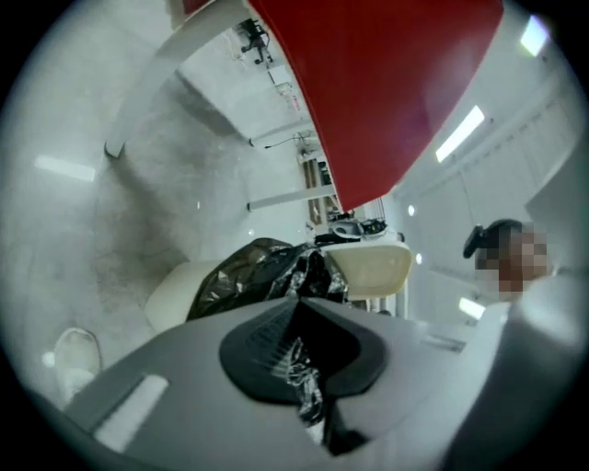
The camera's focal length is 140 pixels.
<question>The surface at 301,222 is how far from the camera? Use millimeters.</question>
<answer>2114 millimeters.</answer>
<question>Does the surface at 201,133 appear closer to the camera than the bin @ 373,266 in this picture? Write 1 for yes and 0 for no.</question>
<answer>0</answer>
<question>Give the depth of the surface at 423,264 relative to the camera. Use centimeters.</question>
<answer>270.0 centimeters.</answer>
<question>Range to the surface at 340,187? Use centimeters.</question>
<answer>49.4 centimeters.</answer>
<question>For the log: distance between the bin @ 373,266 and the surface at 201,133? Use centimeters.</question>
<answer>82.1 centimeters.</answer>
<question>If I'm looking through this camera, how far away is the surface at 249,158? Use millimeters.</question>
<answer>875 millimeters.</answer>
